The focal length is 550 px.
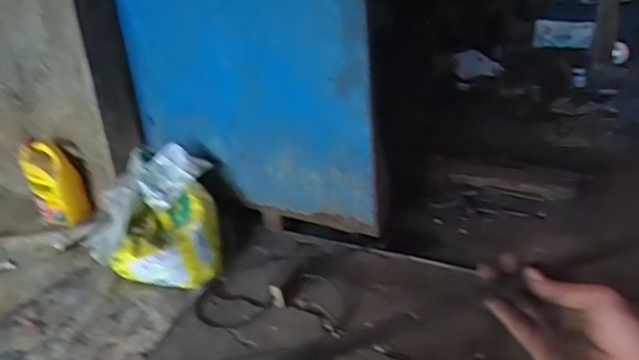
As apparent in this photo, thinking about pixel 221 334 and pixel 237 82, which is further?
pixel 237 82

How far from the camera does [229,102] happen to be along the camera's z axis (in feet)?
5.66

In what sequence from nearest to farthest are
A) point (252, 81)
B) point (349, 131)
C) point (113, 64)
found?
point (349, 131)
point (252, 81)
point (113, 64)

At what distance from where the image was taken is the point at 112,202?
1.79 meters

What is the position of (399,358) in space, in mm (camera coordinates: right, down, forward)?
(172, 381, 1166)

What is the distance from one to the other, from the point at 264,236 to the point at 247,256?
94mm

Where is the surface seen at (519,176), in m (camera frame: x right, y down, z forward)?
(0.687, -0.012, 1.871)

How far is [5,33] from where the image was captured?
6.553 feet

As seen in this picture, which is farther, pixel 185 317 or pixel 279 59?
pixel 279 59

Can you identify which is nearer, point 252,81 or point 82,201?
point 252,81

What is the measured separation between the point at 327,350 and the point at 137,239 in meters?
0.67

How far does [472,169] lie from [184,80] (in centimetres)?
108.4

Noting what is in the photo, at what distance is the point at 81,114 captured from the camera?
1.88 metres

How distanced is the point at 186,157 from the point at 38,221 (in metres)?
0.66

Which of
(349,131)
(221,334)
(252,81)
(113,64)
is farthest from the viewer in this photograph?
(113,64)

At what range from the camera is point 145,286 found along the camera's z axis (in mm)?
1534

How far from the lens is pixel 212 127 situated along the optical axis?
1.81 meters

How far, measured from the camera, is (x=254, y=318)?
1353mm

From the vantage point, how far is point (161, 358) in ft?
4.18

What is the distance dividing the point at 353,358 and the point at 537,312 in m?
0.83

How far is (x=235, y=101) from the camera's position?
1707 millimetres

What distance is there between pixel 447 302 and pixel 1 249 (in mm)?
1456

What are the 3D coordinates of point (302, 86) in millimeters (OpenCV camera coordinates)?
(-47, -257, 1506)
